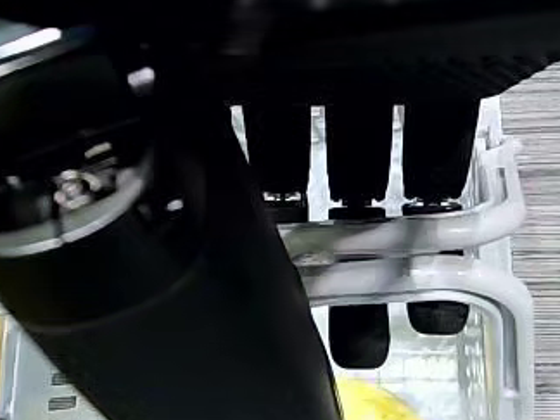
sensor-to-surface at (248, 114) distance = 10.2 centimeters
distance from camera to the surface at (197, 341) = 6.7 centimeters
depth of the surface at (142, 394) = 7.1 centimeters
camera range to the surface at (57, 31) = 5.4 centimeters
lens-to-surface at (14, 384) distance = 30.2 centimeters
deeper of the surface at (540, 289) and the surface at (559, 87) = The surface at (559, 87)
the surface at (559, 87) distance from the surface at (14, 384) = 80.7 centimeters
